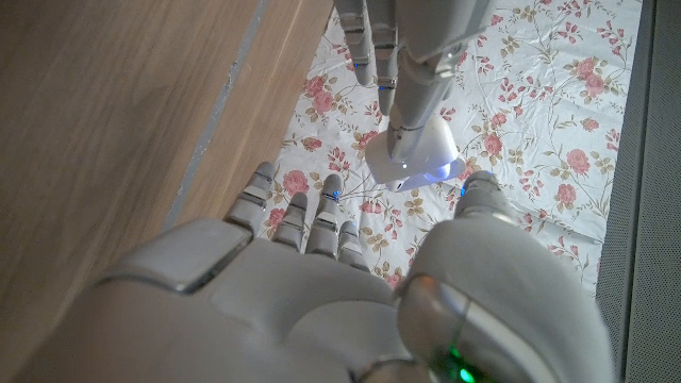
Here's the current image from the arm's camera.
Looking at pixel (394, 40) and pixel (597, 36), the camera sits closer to pixel (394, 40).
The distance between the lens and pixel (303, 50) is 54.3 cm.
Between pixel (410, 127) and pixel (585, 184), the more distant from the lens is pixel (585, 184).
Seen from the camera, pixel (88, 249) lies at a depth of 20.1 cm.
